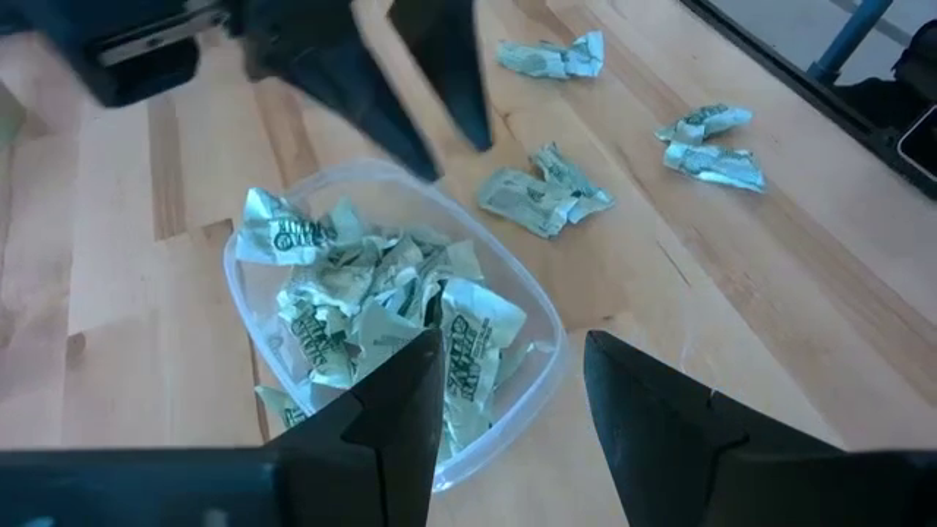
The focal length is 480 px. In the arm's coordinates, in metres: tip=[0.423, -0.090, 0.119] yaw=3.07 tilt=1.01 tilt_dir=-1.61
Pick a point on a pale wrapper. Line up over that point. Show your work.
Pale wrapper: at (721, 166)
Where the gripper would land: (513, 473)
Offset right in the image ≈ 0.125 m
Offset up in the image ≈ 0.155 m
Image right, in the arm's axes = (cos(yaw), sin(yaw)) = (cos(3.07), sin(3.07)) = (-0.997, 0.072)
Image up, in the arm's axes = (-sin(yaw), cos(yaw)) = (-0.072, -0.997)
Move = offset right × image right + offset up × image up = 0.125 × (-0.997, 0.072) + 0.155 × (-0.072, -0.997) = (-0.136, -0.146) m
Target = tip + move = (0.423, -0.090) + (-0.136, -0.146) = (0.287, -0.236) m
Length of the move = √((-0.136)² + (-0.146)²) = 0.200 m
Lined up before the move (within 0.02 m)? 0.200 ≥ 0.02, so no
